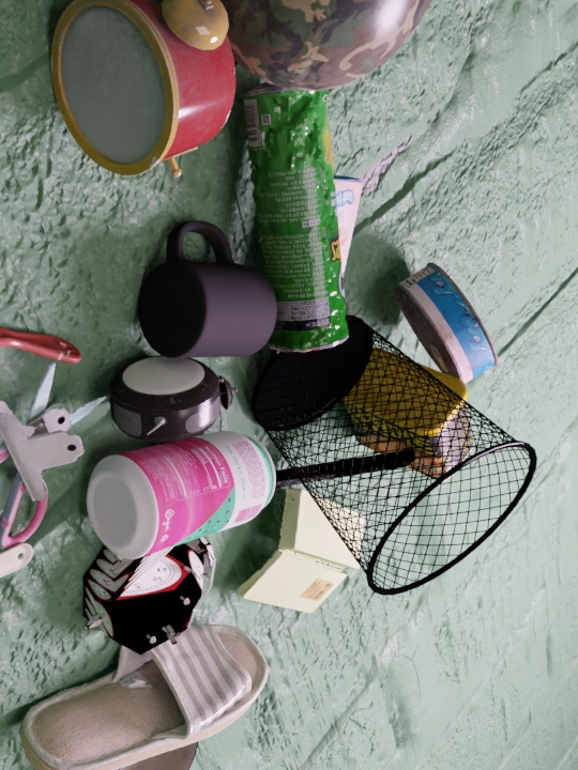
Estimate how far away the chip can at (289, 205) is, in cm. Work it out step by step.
Edge pixels: (282, 91), (304, 352)
Physical size parallel to the image plane ≈ 22.2 cm
Apparent size = sqrt((304 - 282)^2 + (352 - 91)^2) = 262 px
Focal length ≈ 980 px
Depth = focal length * physical size / apparent size = 980 * 22.2 / 262 = 83.0 cm
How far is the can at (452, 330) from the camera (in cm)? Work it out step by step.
Edge pixels: (413, 273), (479, 375)
Physical size parallel to the image plane ≈ 12.8 cm
Apparent size = sqrt((479 - 413)^2 + (375 - 273)^2) = 121 px
Depth = focal length * physical size / apparent size = 980 * 12.8 / 121 = 103.7 cm
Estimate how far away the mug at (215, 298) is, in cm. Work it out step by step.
Edge pixels: (137, 303), (277, 303)
Physical size parallel to the image plane ≈ 11.7 cm
Apparent size = 277 - 137 = 140 px
Depth = focal length * physical size / apparent size = 980 * 11.7 / 140 = 81.9 cm
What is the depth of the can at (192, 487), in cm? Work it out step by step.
Edge pixels: (87, 518), (272, 462)
Physical size parallel to the image plane ≈ 17.0 cm
Apparent size = sqrt((272 - 87)^2 + (518 - 462)^2) = 193 px
Depth = focal length * physical size / apparent size = 980 * 17.0 / 193 = 86.3 cm
